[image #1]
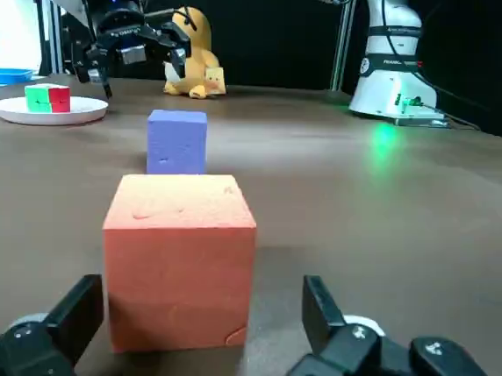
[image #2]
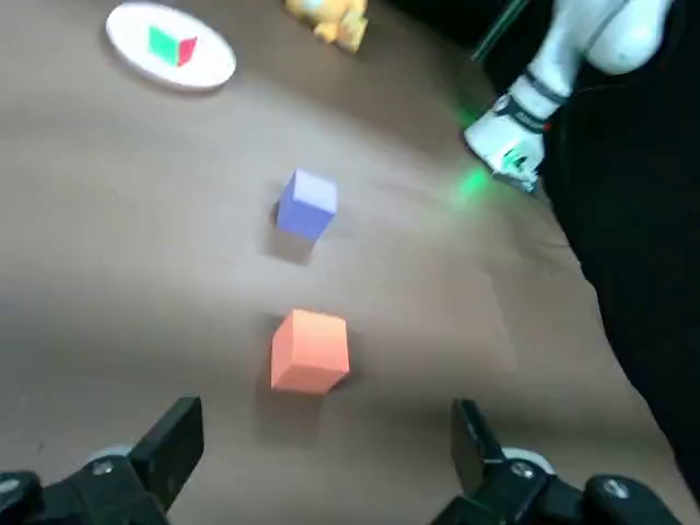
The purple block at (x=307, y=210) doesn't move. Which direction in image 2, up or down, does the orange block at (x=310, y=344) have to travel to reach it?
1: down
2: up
2: up
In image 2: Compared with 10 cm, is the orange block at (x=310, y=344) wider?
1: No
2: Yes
1: No
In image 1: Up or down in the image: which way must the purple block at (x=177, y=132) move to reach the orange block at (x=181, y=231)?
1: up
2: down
2: down
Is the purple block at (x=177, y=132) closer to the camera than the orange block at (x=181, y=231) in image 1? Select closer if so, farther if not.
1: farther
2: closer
1: farther
